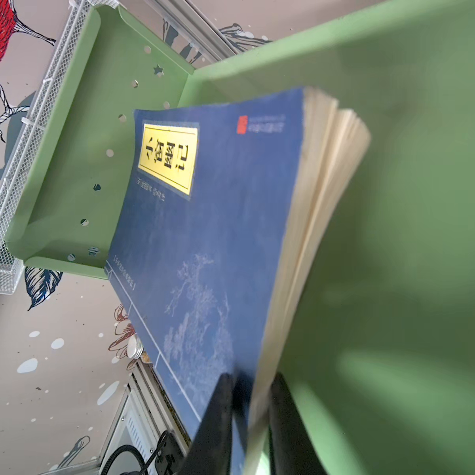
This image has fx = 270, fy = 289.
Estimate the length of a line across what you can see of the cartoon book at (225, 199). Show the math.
Real size ≈ 12.5 cm
Edges: (162, 383), (262, 96)
Size in the image = √((262 − 162)² + (383 − 96)²) = 304 px
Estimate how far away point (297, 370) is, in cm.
10.6
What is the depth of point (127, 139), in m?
0.235
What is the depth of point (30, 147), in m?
0.428
